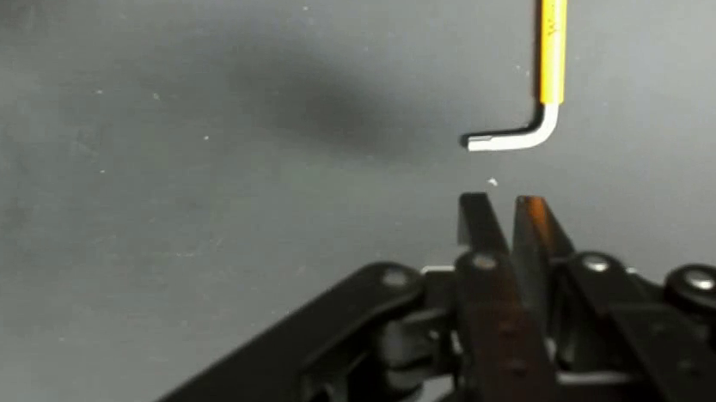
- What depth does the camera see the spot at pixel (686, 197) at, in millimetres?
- 251 millimetres
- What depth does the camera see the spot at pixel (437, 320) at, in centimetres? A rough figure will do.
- 12 centimetres
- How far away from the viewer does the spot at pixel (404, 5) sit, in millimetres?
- 212 millimetres
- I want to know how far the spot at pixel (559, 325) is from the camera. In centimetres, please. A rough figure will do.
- 13 centimetres
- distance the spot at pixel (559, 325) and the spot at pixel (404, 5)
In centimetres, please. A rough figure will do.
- 12 centimetres
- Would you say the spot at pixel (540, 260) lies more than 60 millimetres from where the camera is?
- yes
